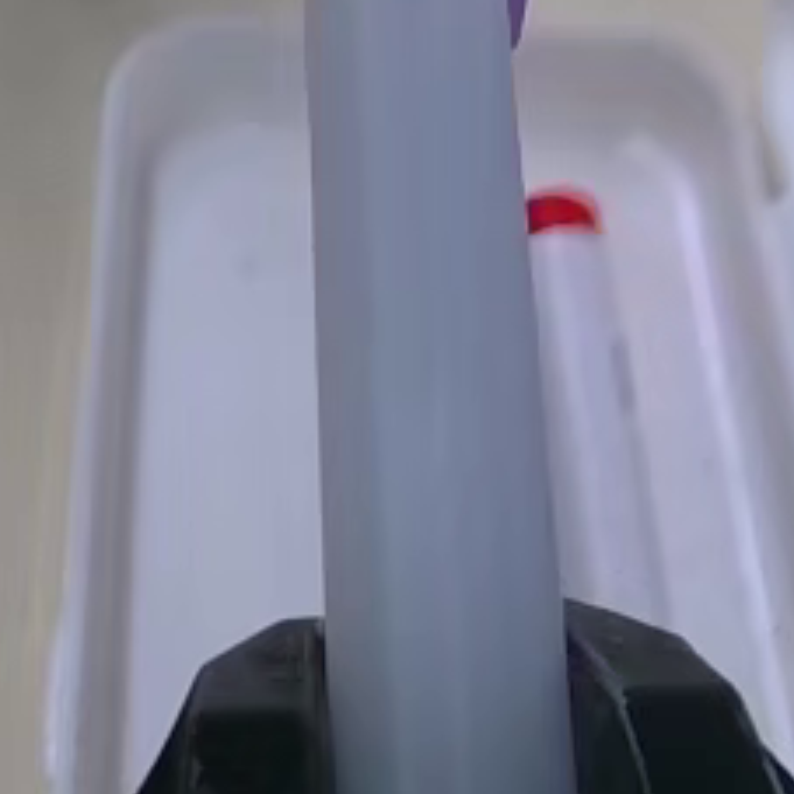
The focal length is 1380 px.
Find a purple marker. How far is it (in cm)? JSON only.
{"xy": [414, 344], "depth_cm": 9.0}
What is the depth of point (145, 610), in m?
0.185
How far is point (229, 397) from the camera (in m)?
0.201
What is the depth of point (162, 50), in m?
0.225
